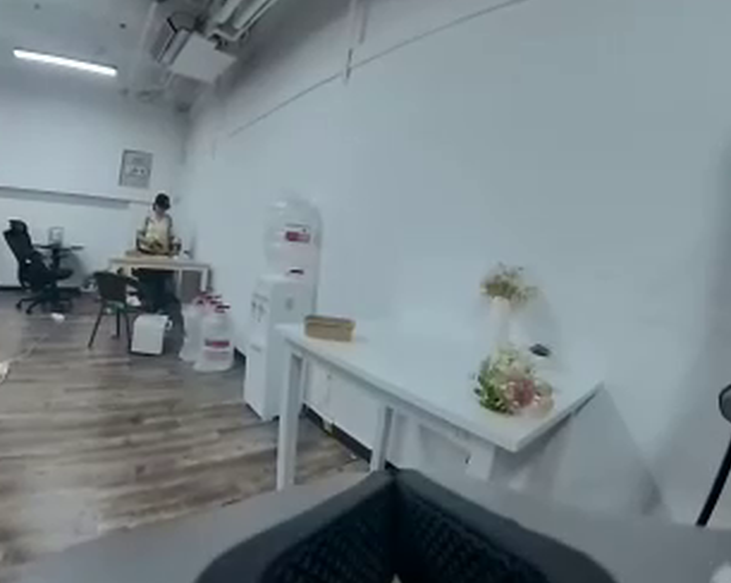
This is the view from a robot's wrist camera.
> Which has more distance from the camera: the spot at pixel (364, 397) or the spot at pixel (199, 87)? Use a full sentence.
Of the spot at pixel (199, 87) and the spot at pixel (364, 397), the one sitting further away is the spot at pixel (199, 87).
> How much distance separates the camera from the spot at pixel (431, 56) (meters)? Use a full sentence.
In this image, the depth of the spot at pixel (431, 56) is roughly 1.54 metres.
> Tell me which of the spot at pixel (550, 479) and the spot at pixel (428, 254) sits nearer to the lens. Use a full sentence.
Looking at the spot at pixel (550, 479) and the spot at pixel (428, 254), the camera sits closer to the spot at pixel (550, 479).
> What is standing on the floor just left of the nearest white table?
a white water dispenser
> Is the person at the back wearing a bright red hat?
No, the person's headwear or hair looks dark, not bright red.
> Is the gap between the camera and the white wall at (596, 146) smaller than 2 metres? (yes/no)
yes
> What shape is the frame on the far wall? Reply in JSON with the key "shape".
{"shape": "rectangular"}
